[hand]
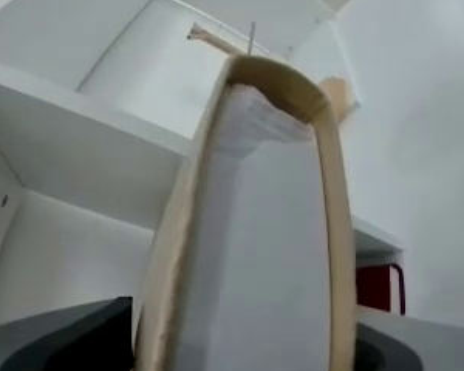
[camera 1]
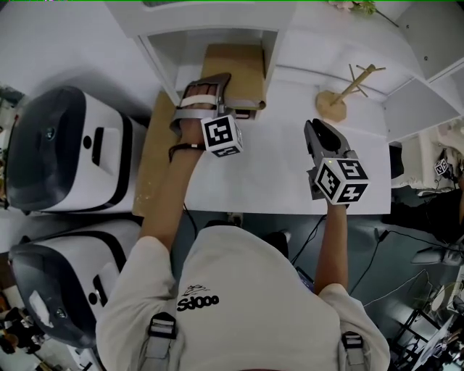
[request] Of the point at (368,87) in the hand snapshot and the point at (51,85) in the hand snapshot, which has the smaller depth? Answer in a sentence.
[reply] The point at (51,85) in the hand snapshot sits closer.
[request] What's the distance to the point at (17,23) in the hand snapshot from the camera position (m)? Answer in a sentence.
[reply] The depth is 0.140 m.
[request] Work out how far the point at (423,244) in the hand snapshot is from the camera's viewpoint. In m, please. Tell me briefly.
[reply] Approximately 0.267 m.
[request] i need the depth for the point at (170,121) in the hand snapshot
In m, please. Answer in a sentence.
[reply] It's about 0.463 m away.
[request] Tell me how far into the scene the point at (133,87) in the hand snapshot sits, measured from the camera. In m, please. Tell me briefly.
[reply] Roughly 0.444 m.
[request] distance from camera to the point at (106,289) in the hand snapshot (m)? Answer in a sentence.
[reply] The depth is 0.289 m.
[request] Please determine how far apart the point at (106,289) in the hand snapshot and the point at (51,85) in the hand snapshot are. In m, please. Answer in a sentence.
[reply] They're about 0.286 m apart.
